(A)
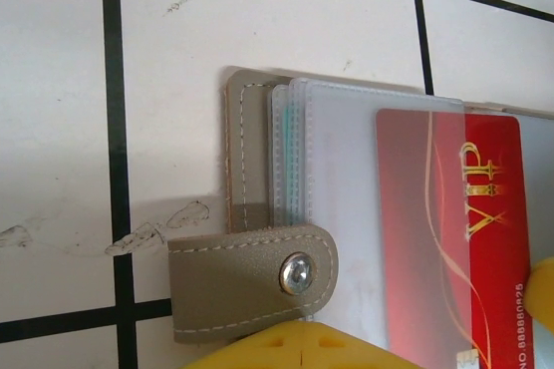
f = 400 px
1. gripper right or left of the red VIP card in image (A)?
left
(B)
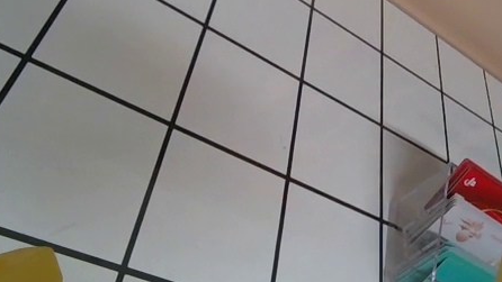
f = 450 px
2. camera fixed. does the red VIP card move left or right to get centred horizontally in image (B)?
left
